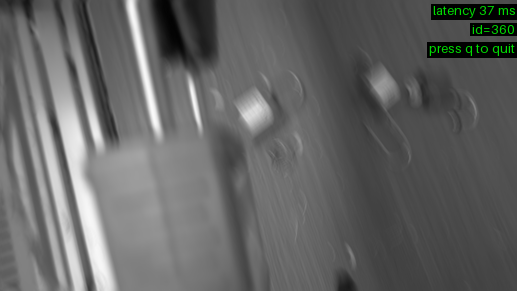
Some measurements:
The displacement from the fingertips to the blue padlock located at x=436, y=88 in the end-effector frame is 18.7 centimeters right, 2.7 centimeters up and 22.8 centimeters forward.
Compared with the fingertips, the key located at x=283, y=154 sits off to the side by 0.5 centimeters left.
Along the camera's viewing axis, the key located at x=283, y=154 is 27.0 centimeters out.
